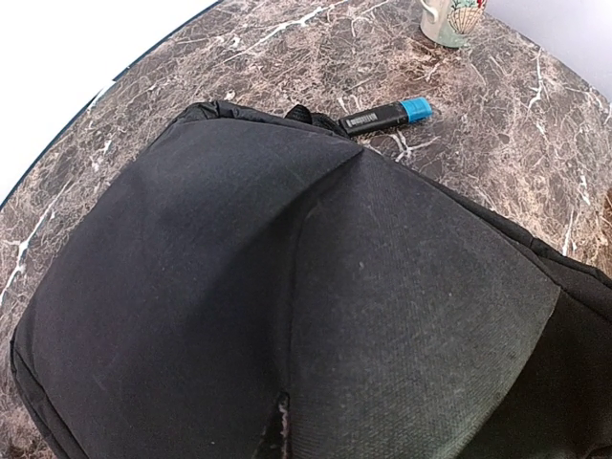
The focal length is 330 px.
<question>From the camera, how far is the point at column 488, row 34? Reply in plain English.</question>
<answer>405 mm.</answer>
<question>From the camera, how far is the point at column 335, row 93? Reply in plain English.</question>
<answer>352 mm.</answer>
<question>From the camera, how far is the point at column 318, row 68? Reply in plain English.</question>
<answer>367 mm.</answer>
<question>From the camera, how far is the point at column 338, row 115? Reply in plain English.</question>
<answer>341 mm.</answer>
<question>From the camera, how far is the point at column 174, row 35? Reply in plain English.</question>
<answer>401 mm.</answer>
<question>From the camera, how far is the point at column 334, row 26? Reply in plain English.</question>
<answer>399 mm.</answer>
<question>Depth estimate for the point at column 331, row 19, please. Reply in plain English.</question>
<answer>Roughly 405 mm from the viewpoint.</answer>
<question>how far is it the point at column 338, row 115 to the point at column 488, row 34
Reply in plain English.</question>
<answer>Estimated: 334 mm.</answer>
